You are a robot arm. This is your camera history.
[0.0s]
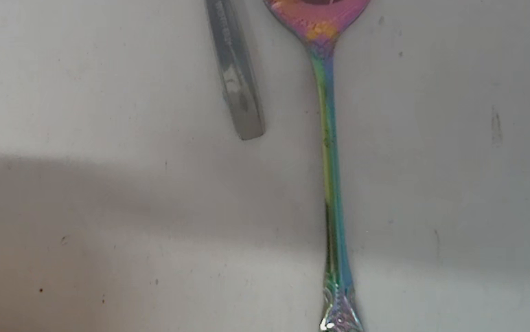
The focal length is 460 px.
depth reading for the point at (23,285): 16.0 cm.
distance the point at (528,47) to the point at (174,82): 11.9 cm.
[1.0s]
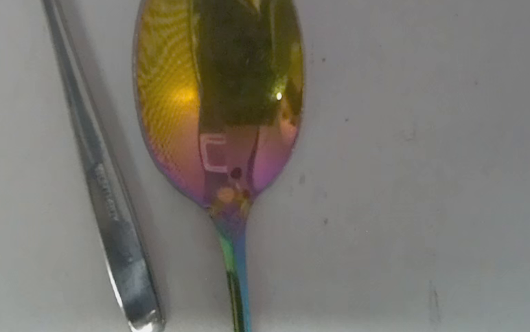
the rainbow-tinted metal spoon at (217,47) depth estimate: 10.9 cm.
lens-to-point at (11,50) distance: 11.9 cm.
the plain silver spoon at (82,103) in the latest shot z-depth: 12.3 cm.
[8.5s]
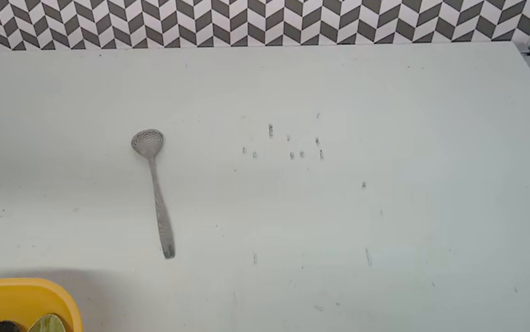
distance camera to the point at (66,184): 46.4 cm.
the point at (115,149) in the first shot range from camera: 16.3 cm.
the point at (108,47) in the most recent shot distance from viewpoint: 64.4 cm.
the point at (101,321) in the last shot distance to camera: 38.0 cm.
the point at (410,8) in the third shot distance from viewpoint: 63.5 cm.
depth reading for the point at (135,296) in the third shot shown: 39.7 cm.
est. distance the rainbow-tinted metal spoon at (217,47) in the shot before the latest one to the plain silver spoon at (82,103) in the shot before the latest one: 4.4 cm.
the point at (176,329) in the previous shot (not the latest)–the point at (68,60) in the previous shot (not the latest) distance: 7.8 cm.
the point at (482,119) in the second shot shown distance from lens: 15.0 cm.
